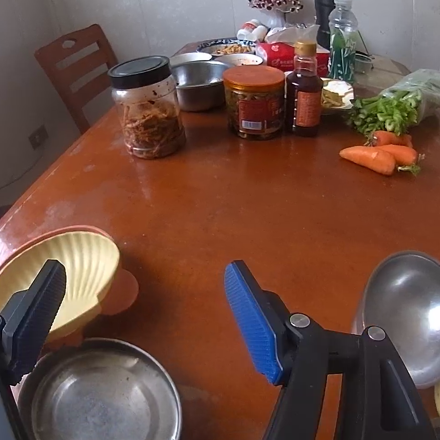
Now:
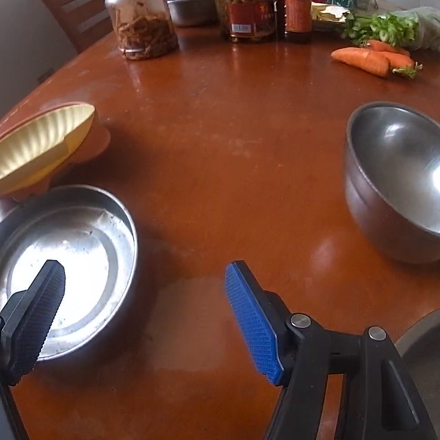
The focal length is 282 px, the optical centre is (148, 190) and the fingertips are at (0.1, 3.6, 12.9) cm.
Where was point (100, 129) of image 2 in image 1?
[126, 275]
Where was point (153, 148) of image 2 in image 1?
[177, 288]
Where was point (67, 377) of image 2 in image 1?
out of view
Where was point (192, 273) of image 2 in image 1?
[223, 414]
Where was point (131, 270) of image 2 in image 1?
[170, 415]
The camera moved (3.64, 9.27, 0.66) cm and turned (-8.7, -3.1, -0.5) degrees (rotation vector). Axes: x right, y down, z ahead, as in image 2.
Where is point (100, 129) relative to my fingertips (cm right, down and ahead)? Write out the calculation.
Match in image 1: (126, 275)
Lens distortion: small
With the camera's turn undone = (126, 275) rotated by (8.7, 3.1, 0.5) degrees = (141, 230)
Shift in y = 230 - 129 = 101 px
Pixels from centre = 230 - 190 = 40 px
Depth = (focal length * move down - pixels from centre * move ahead) / shift = (282 * 9.27 - 40 * 0.66) / 101 = (2614.14 - 26.4) / 101 = 2587.74 / 101 = 25.6 cm
Right of the camera: about -4.4 cm
Down from the camera: about -5.7 cm
From the fingertips = (right, down, depth) - fingertips = (-4.4, -5.7, 25.6) - (0.1, 3.6, 12.9) = (-4.5, -9.3, 12.7) cm
Between the fingers? no
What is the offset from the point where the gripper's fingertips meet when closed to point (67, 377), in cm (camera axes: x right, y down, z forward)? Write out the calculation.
Match in image 1: out of view, so can't triangulate
Depth by eye: about 14.1 cm
Right of the camera: about -5.0 cm
Down from the camera: about 11.5 cm
From the fingertips = (right, down, depth) - fingertips = (-5.0, 11.5, 14.1) - (0.1, 3.6, 12.9) = (-5.1, 7.9, 1.2) cm
Between the fingers? no
